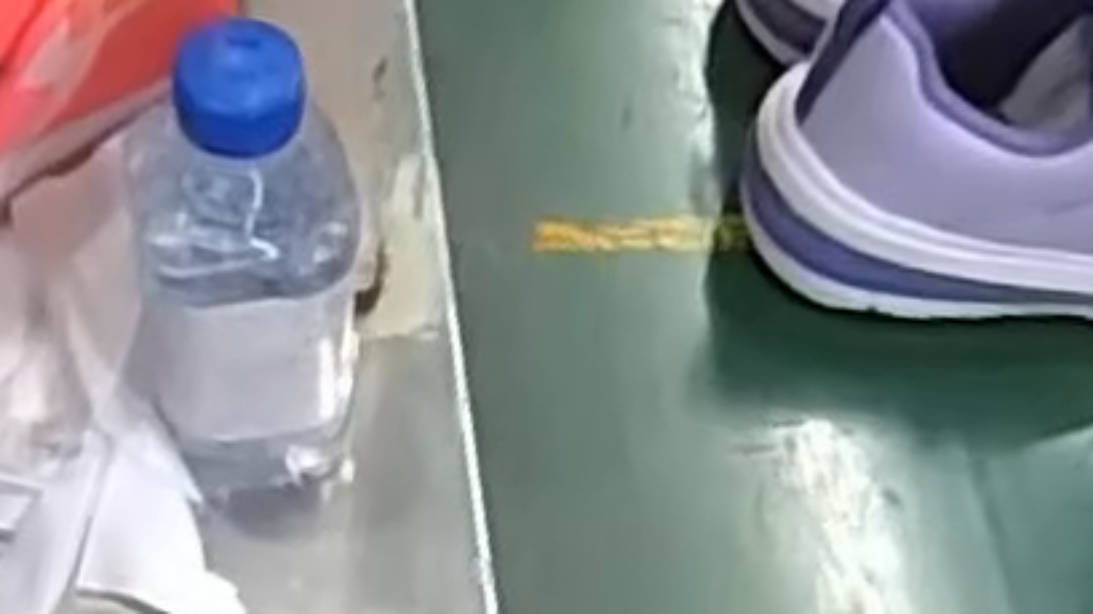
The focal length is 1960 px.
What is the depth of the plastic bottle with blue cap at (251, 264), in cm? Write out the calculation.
Edges: (241, 15), (254, 513)
True span ≈ 13.4 cm
Apparent span = sqrt((254 - 241)^2 + (513 - 15)^2) = 498 px
Depth = focal length * true span / apparent span = 1960 * 13.4 / 498 = 52.7 cm
